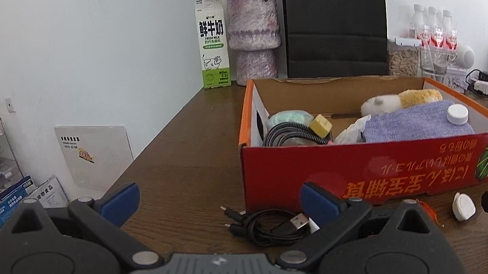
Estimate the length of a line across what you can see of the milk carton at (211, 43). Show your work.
Physical size ~ 7.1 cm
Opposite edges: (199, 45), (227, 41)
Apparent size = sqrt((227 - 199)**2 + (45 - 41)**2) = 28 px
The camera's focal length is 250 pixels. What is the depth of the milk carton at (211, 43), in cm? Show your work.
Depth = focal length * physical size / apparent size = 250 * 7.1 / 28 = 63.4 cm
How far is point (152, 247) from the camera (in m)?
0.191
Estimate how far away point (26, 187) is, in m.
1.109
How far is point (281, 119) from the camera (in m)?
0.275
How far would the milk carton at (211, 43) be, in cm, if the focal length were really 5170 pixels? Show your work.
Depth = focal length * physical size / apparent size = 5170 * 7.1 / 28 = 1311.0 cm
